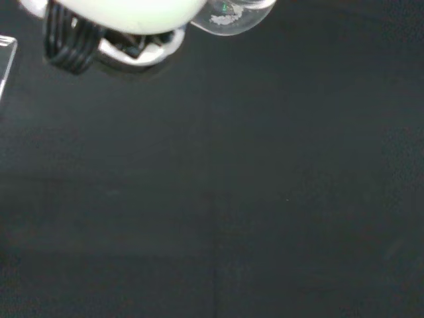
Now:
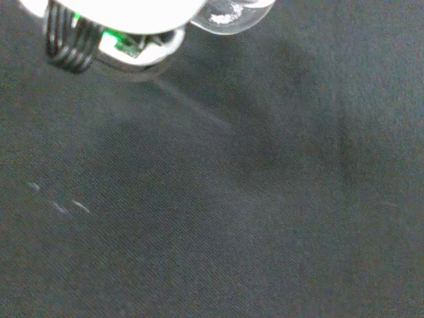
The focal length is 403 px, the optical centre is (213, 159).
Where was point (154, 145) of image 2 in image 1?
[137, 171]
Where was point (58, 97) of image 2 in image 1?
[103, 159]
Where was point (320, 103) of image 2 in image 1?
[202, 147]
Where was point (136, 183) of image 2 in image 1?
[132, 184]
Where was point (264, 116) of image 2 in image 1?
[178, 155]
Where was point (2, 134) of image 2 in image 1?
[88, 173]
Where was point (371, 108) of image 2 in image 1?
[225, 146]
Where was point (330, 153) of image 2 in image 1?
[206, 166]
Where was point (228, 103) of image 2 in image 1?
[163, 152]
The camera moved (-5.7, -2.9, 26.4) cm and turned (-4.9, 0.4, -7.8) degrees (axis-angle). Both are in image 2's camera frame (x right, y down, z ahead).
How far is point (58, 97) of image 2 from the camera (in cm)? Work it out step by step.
Match in image 1: (103, 159)
Lens distortion: small
With the camera's turn undone = (103, 159) rotated by (4.9, -0.4, 7.8) degrees = (103, 109)
Parallax in x = 103 - 58 = 45 px
Pixels from centre = 103 - 213 = -110 px
Depth = (focal length × move right - pixels from centre × move ahead) / parallax = (403 × (-5.7) - (-110) × 26.4) / 45 = (-2297.1 - (-2904)) / 45 = 606.9 / 45 = 13.5 cm
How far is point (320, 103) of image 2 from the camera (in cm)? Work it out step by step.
Match in image 1: (202, 147)
Lens distortion: small
With the camera's turn undone = (202, 147) rotated by (4.9, -0.4, 7.8) degrees = (203, 111)
Parallax in x = 203 - 320 = -117 px
Pixels from centre = 203 - 213 = -10 px
Depth = (focal length × move right - pixels from centre × move ahead) / parallax = (403 × (-5.7) - (-10) × 26.4) / (-117) = (-2297.1 - (-264)) / (-117) = -2033.1 / (-117) = 17.4 cm
